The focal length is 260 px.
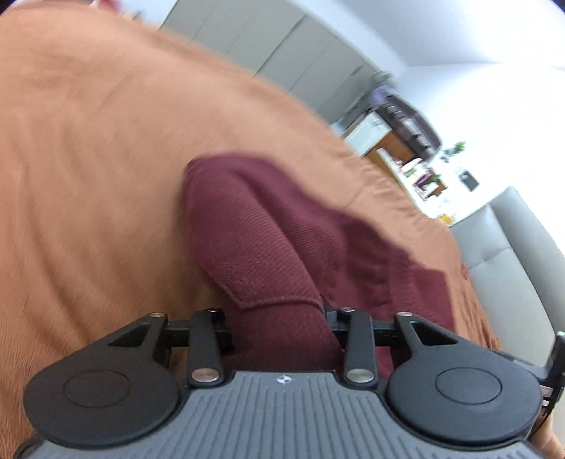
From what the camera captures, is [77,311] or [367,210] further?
[367,210]

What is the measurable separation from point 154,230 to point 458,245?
130.0 centimetres

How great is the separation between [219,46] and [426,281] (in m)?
3.07

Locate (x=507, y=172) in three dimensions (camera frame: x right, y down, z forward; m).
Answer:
(1.357, -0.385, 1.141)

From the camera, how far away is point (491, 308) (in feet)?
2.65

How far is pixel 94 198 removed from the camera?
169 millimetres

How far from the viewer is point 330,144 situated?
25.60 inches

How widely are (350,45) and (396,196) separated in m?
2.58

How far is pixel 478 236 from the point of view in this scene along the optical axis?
1.03 meters

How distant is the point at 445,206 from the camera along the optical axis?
1.45m

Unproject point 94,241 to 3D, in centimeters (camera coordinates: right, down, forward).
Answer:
(-13.3, 0.4, 15.1)

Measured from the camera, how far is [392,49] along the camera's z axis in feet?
7.63

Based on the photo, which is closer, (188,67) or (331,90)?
(188,67)

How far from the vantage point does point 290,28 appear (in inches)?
86.78

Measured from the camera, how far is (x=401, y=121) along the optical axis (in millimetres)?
1614

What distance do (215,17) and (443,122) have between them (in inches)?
99.43

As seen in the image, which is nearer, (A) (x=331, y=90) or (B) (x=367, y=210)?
(B) (x=367, y=210)

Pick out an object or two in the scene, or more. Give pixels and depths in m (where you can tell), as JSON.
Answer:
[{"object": "orange cover", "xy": [88, 159], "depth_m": 0.183}, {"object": "pants", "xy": [254, 226]}, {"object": "grey padded seat", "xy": [512, 254]}]
